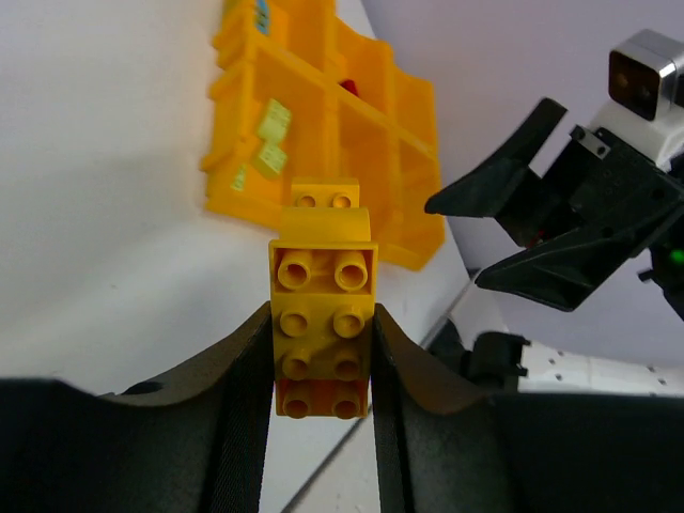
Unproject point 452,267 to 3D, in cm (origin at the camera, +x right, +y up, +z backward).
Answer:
(21.3, -1.6, -79.6)

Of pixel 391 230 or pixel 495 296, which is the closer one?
pixel 391 230

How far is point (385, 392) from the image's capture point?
0.314 feet

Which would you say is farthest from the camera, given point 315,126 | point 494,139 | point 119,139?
point 494,139

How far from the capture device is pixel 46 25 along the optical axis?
1.165 ft

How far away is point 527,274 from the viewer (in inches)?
10.63

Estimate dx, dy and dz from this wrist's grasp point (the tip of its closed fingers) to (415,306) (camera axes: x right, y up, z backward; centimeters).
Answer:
(12.7, -5.8, -52.9)

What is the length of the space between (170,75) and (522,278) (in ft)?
1.29

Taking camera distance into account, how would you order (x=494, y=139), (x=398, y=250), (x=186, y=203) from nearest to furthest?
(x=186, y=203), (x=398, y=250), (x=494, y=139)

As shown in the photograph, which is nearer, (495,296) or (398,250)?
(398,250)

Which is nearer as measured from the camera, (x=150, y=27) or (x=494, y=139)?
(x=150, y=27)

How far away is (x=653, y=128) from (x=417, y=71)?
56.7 centimetres

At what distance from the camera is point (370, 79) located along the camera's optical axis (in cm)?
61.9

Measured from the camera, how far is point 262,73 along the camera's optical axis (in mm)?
465

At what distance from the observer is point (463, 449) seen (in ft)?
0.16

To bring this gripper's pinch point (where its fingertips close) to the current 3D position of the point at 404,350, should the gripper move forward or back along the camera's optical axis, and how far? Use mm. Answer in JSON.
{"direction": "back", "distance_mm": 49}

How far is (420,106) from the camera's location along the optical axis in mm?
692

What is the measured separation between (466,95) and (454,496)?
30.74 inches

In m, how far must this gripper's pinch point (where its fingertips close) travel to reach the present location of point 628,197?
0.21

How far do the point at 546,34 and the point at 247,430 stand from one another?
0.74m

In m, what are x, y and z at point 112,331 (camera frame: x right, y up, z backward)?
(-0.191, -0.061, -0.348)

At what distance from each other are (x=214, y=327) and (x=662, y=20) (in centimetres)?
69.4

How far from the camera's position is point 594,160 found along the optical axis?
0.28 metres

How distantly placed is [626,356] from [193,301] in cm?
79.0

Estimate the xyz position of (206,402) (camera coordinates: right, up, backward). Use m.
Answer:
(-0.022, -0.023, -0.068)

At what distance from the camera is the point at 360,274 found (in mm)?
128

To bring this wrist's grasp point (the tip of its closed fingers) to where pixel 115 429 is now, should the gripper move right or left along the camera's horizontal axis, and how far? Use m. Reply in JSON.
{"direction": "left", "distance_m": 0.018}
